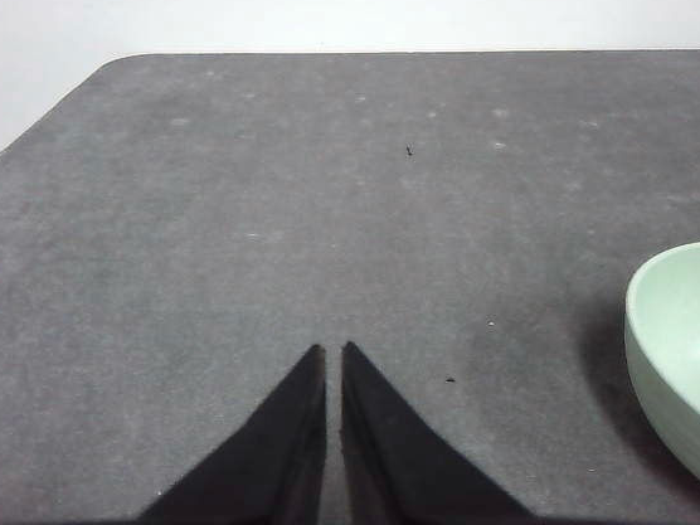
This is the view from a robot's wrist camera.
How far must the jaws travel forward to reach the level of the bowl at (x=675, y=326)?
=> 12.8 cm
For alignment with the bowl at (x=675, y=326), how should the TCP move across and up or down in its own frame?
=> 15.7 cm right and 6.7 cm down
